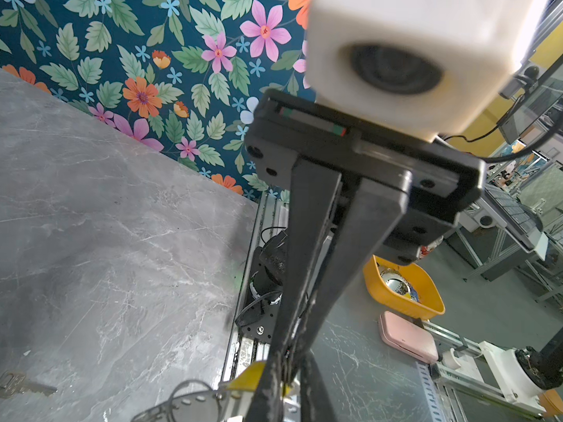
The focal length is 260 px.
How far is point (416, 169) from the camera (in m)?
0.110
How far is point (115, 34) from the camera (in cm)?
55.6
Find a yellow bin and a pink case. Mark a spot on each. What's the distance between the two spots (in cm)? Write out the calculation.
Yellow bin: at (424, 310), depth ≈ 69.4 cm
Pink case: at (406, 337), depth ≈ 62.6 cm
Offset in the image plane ≈ 8.5 cm
Depth offset = 69.4 - 62.6 = 6.8 cm
Straight-line distance = sqrt(offset in the image plane^2 + depth offset^2) = sqrt(8.5^2 + 6.8^2) = 10.9 cm
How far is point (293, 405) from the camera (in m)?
0.068
